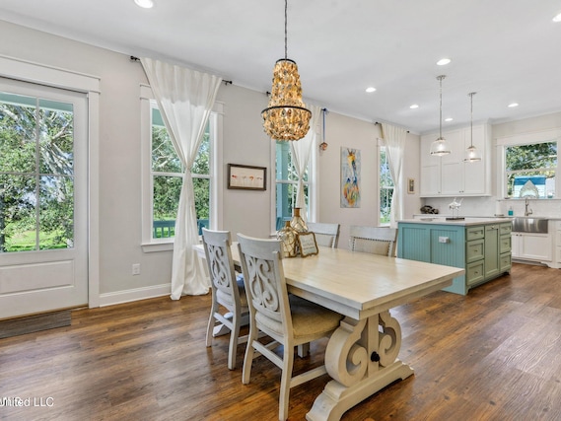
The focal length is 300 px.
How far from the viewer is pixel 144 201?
11.2 feet

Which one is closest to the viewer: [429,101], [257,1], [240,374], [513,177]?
[240,374]

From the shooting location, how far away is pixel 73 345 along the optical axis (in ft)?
7.70

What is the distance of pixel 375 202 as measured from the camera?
5923 millimetres

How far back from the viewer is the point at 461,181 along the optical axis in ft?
20.4

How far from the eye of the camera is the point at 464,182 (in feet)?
20.2

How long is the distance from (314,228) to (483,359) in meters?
1.68

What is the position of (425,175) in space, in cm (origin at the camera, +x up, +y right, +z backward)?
(79, 333, -685)

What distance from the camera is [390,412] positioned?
161 centimetres

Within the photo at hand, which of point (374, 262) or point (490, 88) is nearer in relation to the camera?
point (374, 262)

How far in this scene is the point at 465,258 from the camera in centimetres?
361

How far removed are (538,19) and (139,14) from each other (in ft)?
11.6

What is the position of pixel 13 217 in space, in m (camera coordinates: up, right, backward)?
(-0.06, -2.49, -2.83)

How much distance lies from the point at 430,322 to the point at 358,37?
2855mm

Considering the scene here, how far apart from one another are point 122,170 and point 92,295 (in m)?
1.34

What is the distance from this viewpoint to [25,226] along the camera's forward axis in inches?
114

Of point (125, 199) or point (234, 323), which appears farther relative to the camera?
point (125, 199)

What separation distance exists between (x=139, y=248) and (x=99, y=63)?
6.54ft

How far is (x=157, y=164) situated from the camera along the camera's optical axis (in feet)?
11.7

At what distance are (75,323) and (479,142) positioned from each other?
23.0 ft

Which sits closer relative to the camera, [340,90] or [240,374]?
[240,374]

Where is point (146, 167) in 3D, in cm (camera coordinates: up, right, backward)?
(49, -152, -343)

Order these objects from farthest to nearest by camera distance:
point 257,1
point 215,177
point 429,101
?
point 429,101 → point 215,177 → point 257,1
